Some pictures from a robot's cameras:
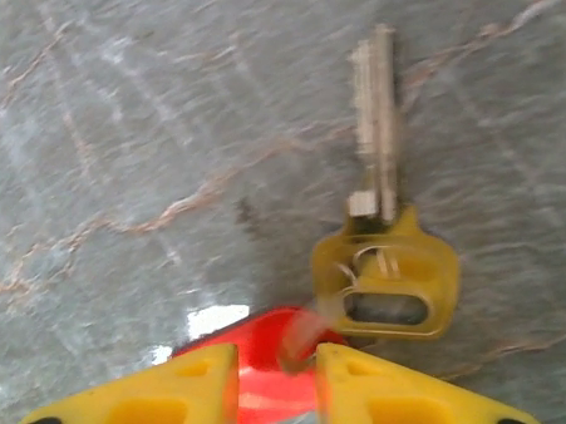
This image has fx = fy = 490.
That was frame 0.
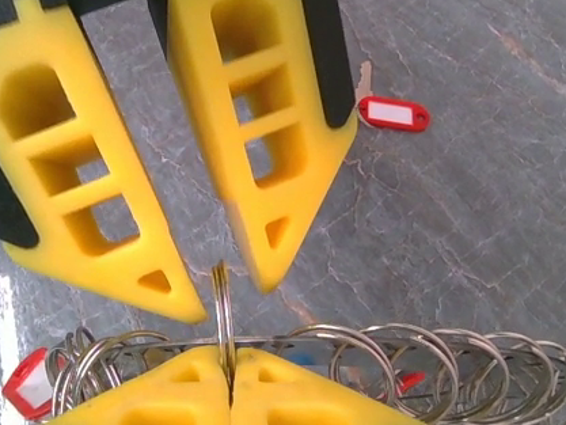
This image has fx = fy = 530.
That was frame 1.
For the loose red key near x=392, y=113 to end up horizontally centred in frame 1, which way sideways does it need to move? Left
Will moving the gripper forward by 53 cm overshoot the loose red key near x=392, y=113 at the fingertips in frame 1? Yes
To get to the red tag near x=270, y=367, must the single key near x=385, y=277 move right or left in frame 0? Left
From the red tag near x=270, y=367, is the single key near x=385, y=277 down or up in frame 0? Up
